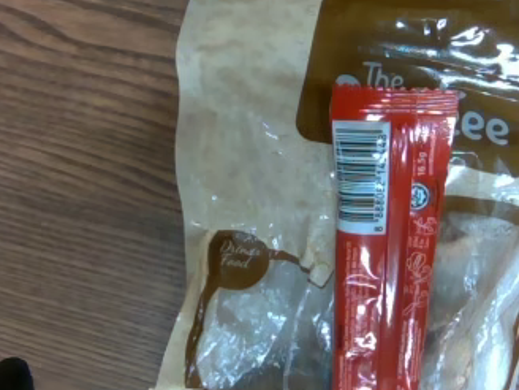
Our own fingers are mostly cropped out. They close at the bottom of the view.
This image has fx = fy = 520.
The distance between the lens and the thin red plastic stick packet at (394, 124) is 0.139 m.
The arm's lateral step to align the jaws with the thin red plastic stick packet at (394, 124) is 0.027 m to the right.
